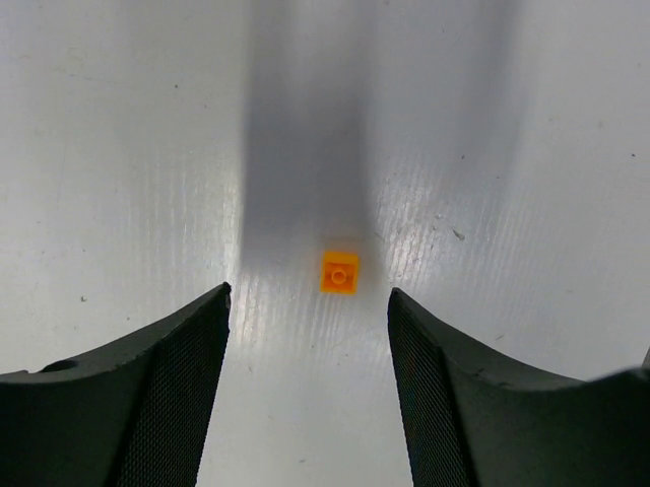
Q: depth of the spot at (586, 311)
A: About 18.8 cm.
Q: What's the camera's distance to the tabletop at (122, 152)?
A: I'd say 16.8 cm.
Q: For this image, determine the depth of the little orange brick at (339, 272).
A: Looks like 17.9 cm.
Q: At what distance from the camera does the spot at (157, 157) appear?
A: I'd estimate 16.9 cm.
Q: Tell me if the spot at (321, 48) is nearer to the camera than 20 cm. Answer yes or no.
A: Yes.
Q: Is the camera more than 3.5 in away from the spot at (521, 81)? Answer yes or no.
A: Yes.
